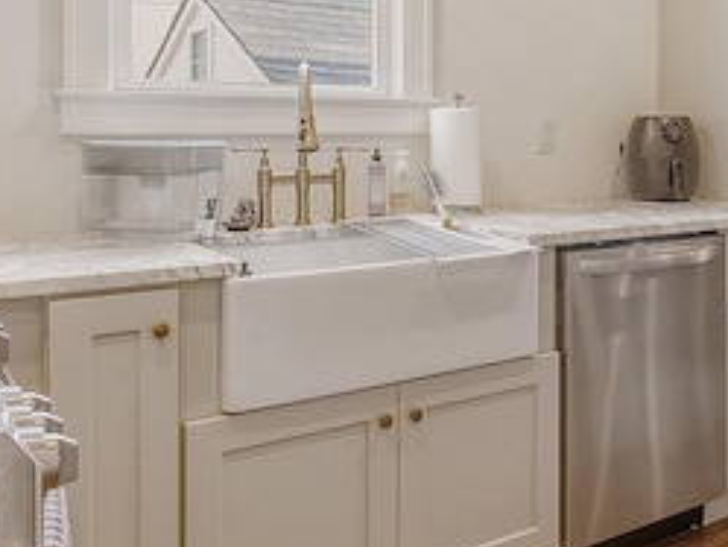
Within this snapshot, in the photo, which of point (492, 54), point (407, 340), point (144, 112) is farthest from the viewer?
point (492, 54)

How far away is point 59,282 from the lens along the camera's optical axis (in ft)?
5.57

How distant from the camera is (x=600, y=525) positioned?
243 centimetres

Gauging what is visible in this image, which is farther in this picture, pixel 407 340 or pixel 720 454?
pixel 720 454

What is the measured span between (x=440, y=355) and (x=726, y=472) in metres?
1.16

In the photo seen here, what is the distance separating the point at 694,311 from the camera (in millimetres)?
2493

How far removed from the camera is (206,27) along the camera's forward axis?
2.55 metres

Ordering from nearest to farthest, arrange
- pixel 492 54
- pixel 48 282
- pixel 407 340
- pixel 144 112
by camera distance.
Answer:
pixel 48 282 < pixel 407 340 < pixel 144 112 < pixel 492 54

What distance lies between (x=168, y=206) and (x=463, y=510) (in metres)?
1.02

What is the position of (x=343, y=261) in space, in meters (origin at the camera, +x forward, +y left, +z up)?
(2.43, 0.05, 0.04)

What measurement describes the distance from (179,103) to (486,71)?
3.38 feet

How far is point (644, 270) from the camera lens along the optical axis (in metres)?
2.37

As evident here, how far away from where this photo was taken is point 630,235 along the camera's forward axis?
2.36 m

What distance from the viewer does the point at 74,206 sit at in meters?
2.36

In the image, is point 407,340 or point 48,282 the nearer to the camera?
point 48,282

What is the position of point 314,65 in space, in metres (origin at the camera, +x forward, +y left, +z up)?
(2.70, 0.15, 0.64)

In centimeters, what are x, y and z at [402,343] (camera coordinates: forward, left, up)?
(200, -9, -15)

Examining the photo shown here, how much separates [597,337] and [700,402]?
1.52 feet

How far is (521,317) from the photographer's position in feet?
7.12

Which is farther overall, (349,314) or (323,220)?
(323,220)

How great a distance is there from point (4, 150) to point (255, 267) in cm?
66

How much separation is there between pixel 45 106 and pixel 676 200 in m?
1.99

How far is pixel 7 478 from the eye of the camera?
0.80 meters
